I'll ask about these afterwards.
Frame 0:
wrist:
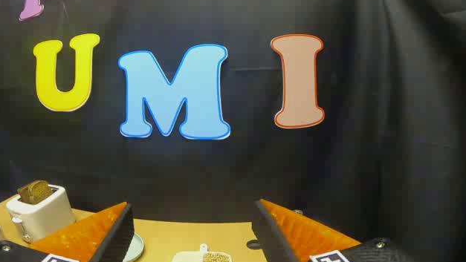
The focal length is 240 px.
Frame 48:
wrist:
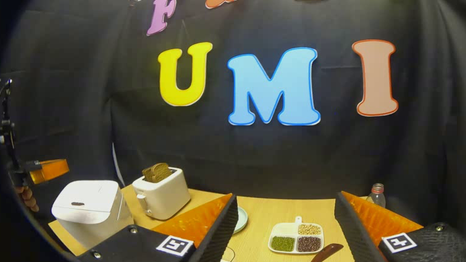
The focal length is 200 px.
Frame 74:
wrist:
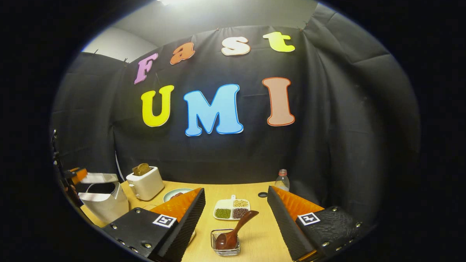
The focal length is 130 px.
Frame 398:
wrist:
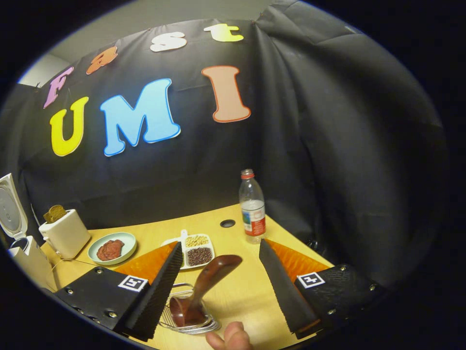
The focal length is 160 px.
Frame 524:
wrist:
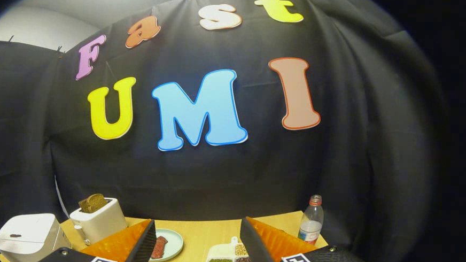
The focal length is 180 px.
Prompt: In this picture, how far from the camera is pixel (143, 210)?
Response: It's roughly 63.7 centimetres from the lens.

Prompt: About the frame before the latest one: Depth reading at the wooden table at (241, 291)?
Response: The wooden table at (241, 291) sits about 23.3 centimetres away.

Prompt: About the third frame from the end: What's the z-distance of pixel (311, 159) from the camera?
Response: Its depth is about 60.0 centimetres.

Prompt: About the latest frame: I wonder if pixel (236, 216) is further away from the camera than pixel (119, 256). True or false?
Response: true

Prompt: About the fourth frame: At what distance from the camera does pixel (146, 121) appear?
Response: 50.7 centimetres, roughly.

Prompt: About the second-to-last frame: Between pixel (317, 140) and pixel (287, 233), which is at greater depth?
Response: Pixel (317, 140) is the farther one.

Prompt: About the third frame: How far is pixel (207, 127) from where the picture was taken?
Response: Roughly 69.9 centimetres from the viewpoint.

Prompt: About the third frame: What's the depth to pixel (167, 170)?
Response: Maybe 76.3 centimetres.

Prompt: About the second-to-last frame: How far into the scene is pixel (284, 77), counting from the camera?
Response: Roughly 53.9 centimetres from the viewpoint.

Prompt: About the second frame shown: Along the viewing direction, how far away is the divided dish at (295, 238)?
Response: The divided dish at (295, 238) sits about 48.2 centimetres away.

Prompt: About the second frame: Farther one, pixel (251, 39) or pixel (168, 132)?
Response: Probably pixel (168, 132).

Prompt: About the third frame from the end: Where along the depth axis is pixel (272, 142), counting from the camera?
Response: About 65.6 centimetres.

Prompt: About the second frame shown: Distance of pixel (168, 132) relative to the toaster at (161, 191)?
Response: The distance is about 37.5 centimetres.

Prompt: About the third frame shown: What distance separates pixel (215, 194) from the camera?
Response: I'd estimate 59.8 centimetres.

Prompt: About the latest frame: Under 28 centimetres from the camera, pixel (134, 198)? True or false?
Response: false

